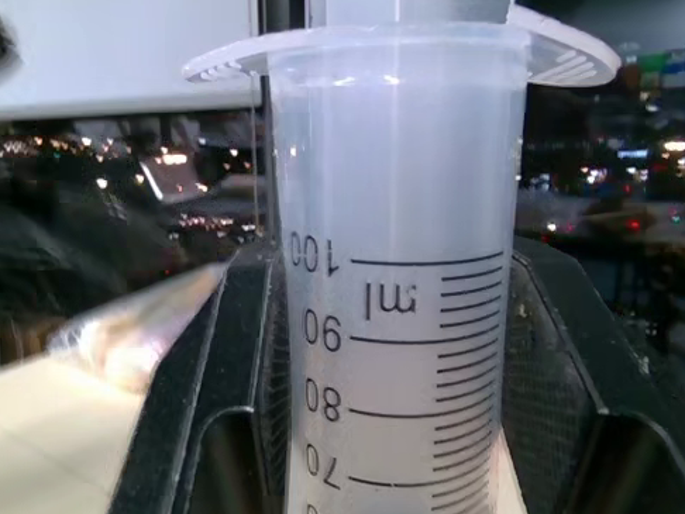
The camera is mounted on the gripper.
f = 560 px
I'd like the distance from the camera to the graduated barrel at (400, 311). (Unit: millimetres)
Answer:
I'd estimate 70 mm.
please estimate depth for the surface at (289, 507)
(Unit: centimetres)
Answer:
It's 8.2 cm away.
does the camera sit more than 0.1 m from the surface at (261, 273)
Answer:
nope
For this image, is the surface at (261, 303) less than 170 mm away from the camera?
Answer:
yep
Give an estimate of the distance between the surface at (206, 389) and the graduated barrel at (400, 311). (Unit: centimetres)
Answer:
Roughly 2.5 cm.
